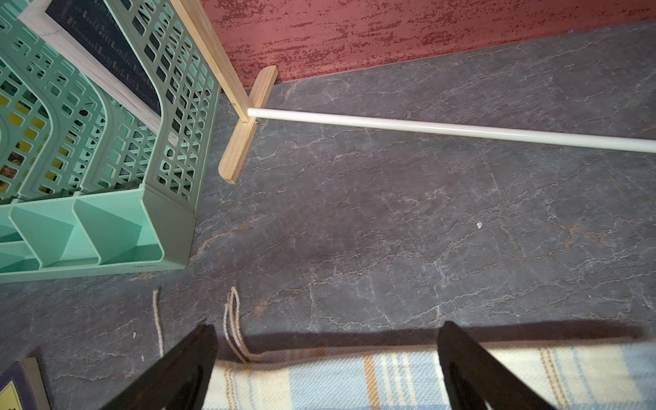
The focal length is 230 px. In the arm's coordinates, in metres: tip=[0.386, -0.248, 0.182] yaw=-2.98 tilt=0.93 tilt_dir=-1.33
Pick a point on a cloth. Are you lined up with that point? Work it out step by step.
Cloth: pixel (582, 376)
Where the gripper would land if it went straight down: (344, 327)
Gap right in the image ≈ 0.199 m
Gap up in the image ≈ -0.035 m
Image right, in the arm's axes = (cos(yaw), sin(yaw)) = (cos(-2.98), sin(-2.98)) = (-0.987, -0.161)
Image up, in the arm's axes = (-sin(yaw), cos(yaw)) = (0.161, -0.987)
Move = gap right × image right + gap up × image up = 0.199 × (-0.987, -0.161) + (-0.035) × (0.161, -0.987) = (-0.202, 0.003) m
Goal = tip + move = (0.386, -0.248) + (-0.202, 0.003) = (0.184, -0.245) m
Distance to move = √((-0.202)² + 0.003²) = 0.202 m
Lined up (within 0.02 m)? 0.202 ≥ 0.02, so no
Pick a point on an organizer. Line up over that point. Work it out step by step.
Organizer: pixel (101, 182)
Where the gripper would land if it went straight down: (344, 327)
Gap right in the image ≈ -0.293 m
Gap up in the image ≈ 0.153 m
Image right, in the arm's axes = (cos(yaw), sin(yaw)) = (cos(-2.98), sin(-2.98)) = (-0.987, -0.161)
Image up, in the arm's axes = (-sin(yaw), cos(yaw)) = (0.161, -0.987)
Move = gap right × image right + gap up × image up = -0.293 × (-0.987, -0.161) + 0.153 × (0.161, -0.987) = (0.314, -0.104) m
Goal = tip + move = (0.386, -0.248) + (0.314, -0.104) = (0.700, -0.352) m
Distance to move = √(0.314² + (-0.104)²) = 0.331 m
Lined up before moving (within 0.02 m)? 0.331 ≥ 0.02, so no
